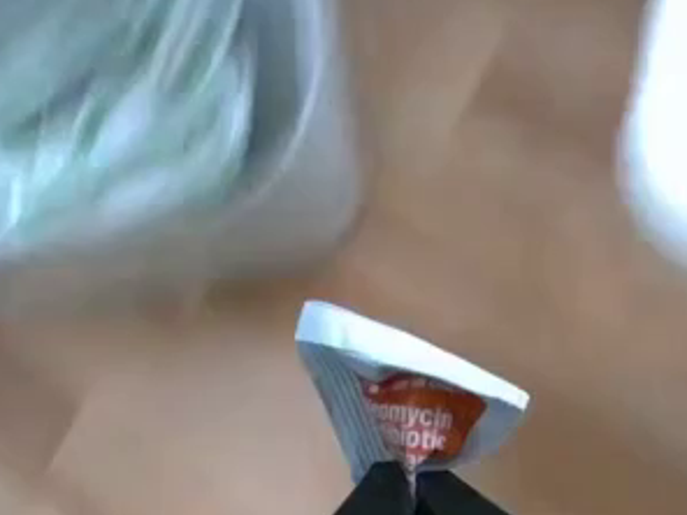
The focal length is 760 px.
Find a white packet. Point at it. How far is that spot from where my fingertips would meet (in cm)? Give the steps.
Where the fingertips would meet: pixel (414, 495), depth: about 10.9 cm
White packet: pixel (416, 397), depth: about 11.1 cm
Ahead = object depth - fingertip depth = 11.1 - 10.9 = 0.2 cm
Right of the fingertips: about 0.0 cm
Down from the fingertips: about -1.4 cm
Straight-line distance = sqrt(ahead^2 + right^2 + down^2) = sqrt(0.2^2 + 0.0^2 + (-1.4)^2) = 1.4 cm
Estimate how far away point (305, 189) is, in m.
0.230
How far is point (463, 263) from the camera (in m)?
0.218
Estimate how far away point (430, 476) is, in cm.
10.0
